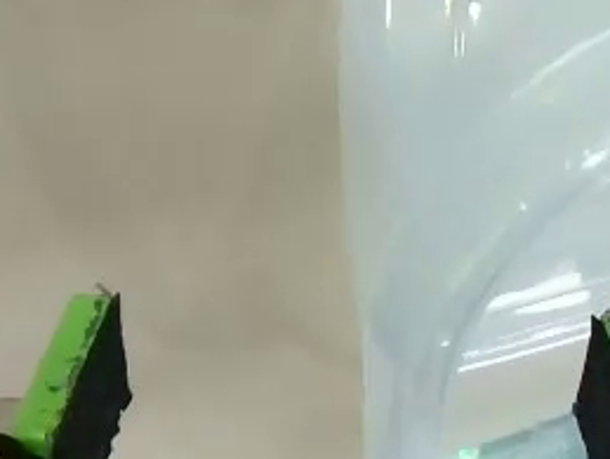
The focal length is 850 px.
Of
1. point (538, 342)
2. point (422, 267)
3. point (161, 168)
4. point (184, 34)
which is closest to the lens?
point (184, 34)

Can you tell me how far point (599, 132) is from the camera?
0.211m

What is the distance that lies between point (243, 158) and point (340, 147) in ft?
0.076

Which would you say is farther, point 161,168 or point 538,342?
point 538,342

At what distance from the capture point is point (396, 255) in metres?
0.228

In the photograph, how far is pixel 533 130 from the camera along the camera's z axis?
21.0 cm

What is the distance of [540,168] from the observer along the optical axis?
0.216 meters

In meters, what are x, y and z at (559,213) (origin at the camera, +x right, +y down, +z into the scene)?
(0.070, -0.004, 0.229)

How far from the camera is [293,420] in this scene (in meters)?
0.276

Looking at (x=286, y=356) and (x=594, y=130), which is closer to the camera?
(x=594, y=130)

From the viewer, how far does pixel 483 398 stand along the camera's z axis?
291 mm

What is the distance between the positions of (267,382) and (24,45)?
133 millimetres

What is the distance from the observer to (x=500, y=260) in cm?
23.6

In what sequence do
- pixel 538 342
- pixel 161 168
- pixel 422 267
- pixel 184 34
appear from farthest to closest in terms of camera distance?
1. pixel 538 342
2. pixel 422 267
3. pixel 161 168
4. pixel 184 34

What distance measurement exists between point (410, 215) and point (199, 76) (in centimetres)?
7.0

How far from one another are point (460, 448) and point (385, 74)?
17.4 centimetres

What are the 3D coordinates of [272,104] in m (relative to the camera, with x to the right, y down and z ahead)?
(-0.007, -0.028, 0.189)

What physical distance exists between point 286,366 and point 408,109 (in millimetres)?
94

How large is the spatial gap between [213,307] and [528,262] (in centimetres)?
9.2

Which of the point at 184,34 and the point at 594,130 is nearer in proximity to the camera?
the point at 184,34

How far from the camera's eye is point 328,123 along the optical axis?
197mm

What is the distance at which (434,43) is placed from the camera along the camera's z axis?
188 millimetres

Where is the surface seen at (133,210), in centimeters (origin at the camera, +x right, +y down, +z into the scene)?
(-4.1, -0.4, 20.2)
